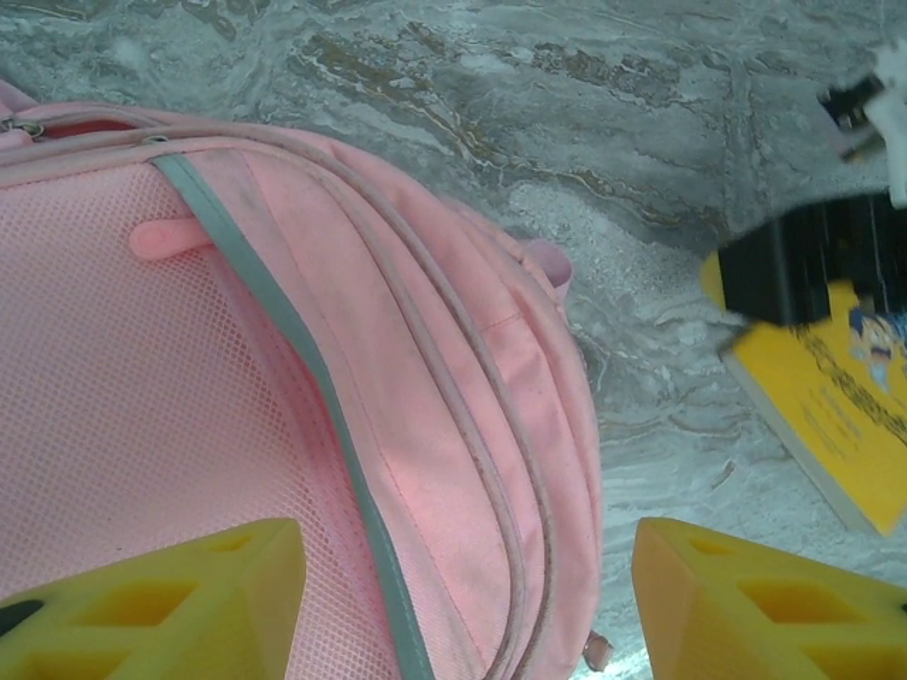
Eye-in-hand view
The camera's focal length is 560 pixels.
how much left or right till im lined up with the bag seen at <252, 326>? Left: 0.070 metres
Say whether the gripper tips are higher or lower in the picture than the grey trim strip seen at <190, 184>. Lower
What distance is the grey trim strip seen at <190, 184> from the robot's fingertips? 0.152 metres
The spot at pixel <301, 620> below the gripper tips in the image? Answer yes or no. Yes
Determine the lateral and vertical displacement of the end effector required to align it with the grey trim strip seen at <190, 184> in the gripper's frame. Left: 0.091 metres; up: 0.040 metres
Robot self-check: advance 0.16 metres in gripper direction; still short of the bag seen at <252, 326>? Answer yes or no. No
